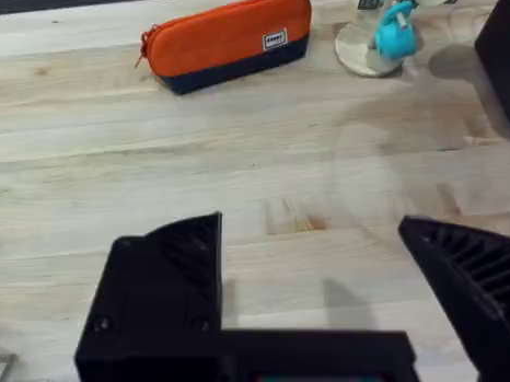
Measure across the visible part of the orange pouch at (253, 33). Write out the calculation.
Physical size ≈ 22.8 cm
Opposite edges: (151, 66), (310, 15)
Apparent size = √((310 - 151)² + (66 - 15)²) = 167 px
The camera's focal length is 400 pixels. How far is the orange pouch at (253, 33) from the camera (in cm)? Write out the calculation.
Depth = focal length × physical size / apparent size = 400 × 22.8 / 167 = 54.6 cm
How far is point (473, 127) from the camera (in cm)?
53.1
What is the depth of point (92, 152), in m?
0.549
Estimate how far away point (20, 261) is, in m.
0.498
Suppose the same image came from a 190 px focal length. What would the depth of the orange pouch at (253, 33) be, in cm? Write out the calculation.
Depth = focal length × physical size / apparent size = 190 × 22.8 / 167 = 25.9 cm
